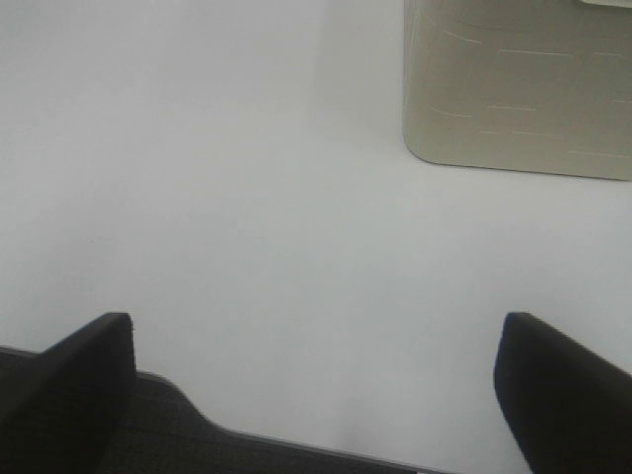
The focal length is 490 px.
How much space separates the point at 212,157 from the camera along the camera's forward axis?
1.389ft

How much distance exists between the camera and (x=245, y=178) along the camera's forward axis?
1.352 ft

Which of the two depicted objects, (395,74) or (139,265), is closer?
(139,265)

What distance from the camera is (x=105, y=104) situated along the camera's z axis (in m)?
0.46

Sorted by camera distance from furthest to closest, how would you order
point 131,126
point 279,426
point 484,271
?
1. point 131,126
2. point 484,271
3. point 279,426

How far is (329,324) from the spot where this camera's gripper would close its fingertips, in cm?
22.5

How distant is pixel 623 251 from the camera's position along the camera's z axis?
0.38 metres

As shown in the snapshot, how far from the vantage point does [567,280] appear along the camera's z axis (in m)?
0.36

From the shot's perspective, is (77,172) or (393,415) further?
(77,172)

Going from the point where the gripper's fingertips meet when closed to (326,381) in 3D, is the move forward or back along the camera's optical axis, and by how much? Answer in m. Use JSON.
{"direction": "forward", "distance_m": 0.199}

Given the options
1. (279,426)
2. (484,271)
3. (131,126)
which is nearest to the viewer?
(279,426)

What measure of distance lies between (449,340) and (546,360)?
24.7cm

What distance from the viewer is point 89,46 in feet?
1.64

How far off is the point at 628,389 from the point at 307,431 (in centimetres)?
24.7

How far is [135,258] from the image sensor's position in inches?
14.47

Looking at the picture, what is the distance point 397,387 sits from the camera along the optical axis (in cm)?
31.8

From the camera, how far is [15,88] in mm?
465

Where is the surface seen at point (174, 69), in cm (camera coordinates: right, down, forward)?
(-13.9, -14.7, 48.5)

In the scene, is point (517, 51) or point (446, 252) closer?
point (517, 51)

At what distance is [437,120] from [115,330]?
31.9 cm

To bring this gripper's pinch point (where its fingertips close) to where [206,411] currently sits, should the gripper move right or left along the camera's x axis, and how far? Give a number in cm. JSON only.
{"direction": "left", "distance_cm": 6.8}

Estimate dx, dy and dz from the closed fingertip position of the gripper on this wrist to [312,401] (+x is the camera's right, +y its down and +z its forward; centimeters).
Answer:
(-0.3, 8.3, 19.2)

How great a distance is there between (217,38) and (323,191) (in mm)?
223

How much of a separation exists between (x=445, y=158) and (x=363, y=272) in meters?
0.12

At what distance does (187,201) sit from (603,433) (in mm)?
353

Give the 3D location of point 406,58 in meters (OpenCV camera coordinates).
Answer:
(0.084, -0.151, 0.464)

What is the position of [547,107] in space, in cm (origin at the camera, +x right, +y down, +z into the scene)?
(16.2, -7.9, 34.9)
